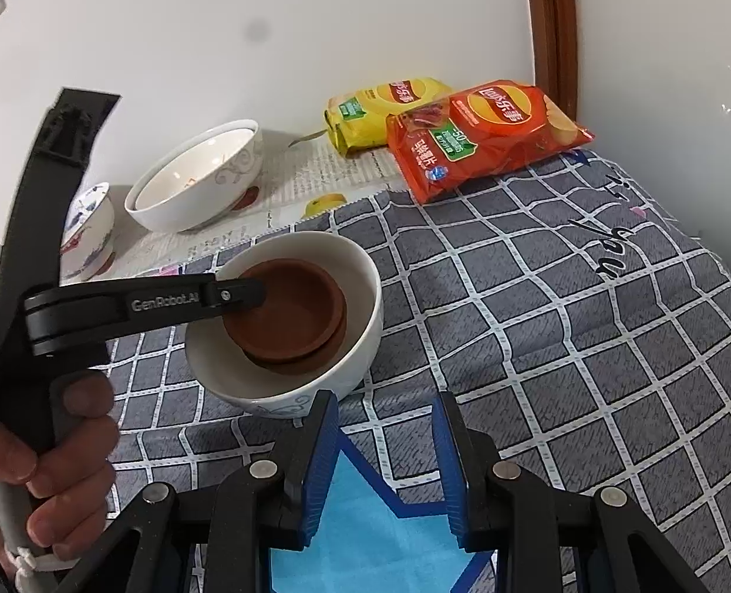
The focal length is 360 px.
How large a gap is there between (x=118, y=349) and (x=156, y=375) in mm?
80

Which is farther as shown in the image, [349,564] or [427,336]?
[427,336]

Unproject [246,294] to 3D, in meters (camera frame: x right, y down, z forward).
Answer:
(-0.067, -0.002, 0.196)

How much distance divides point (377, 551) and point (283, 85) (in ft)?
1.755

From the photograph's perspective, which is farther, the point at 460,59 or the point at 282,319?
the point at 460,59

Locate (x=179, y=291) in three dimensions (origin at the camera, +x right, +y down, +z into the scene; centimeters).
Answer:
(-6.9, -0.2, 12.1)

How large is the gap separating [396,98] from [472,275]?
0.914 ft

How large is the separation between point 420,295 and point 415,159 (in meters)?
0.131

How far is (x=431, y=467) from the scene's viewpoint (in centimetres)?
17.7

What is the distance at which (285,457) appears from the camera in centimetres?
8.2

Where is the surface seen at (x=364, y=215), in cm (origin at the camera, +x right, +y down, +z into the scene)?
(-0.1, -7.2, 31.5)

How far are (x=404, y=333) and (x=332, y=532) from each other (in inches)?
5.23

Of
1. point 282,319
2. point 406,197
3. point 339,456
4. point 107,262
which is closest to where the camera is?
point 339,456

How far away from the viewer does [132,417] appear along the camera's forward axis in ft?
0.798

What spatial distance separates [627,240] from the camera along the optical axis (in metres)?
0.217

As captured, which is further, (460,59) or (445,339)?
(460,59)

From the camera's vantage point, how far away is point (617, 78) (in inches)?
13.24

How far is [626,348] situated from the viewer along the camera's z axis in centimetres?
18.3

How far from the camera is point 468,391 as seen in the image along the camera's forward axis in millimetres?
197

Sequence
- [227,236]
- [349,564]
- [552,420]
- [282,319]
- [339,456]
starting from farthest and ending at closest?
[227,236] > [282,319] > [339,456] > [552,420] > [349,564]

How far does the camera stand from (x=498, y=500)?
0.222 ft

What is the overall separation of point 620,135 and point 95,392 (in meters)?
0.609

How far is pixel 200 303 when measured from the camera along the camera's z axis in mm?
131
